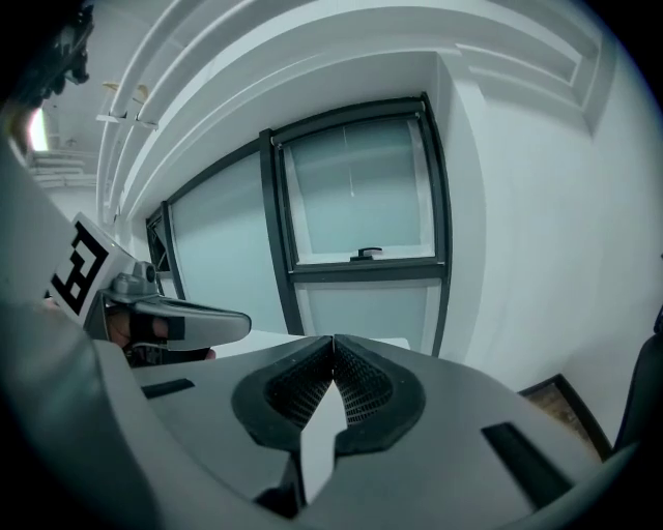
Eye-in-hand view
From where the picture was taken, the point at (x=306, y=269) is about 88.1 cm away.
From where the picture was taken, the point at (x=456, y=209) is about 52.4 cm away.
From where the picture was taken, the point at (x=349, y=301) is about 90.7 cm away.
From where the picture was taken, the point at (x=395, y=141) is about 63.2 cm away.
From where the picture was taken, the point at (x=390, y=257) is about 78.2 cm away.
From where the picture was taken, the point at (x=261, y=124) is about 66.0 cm away.
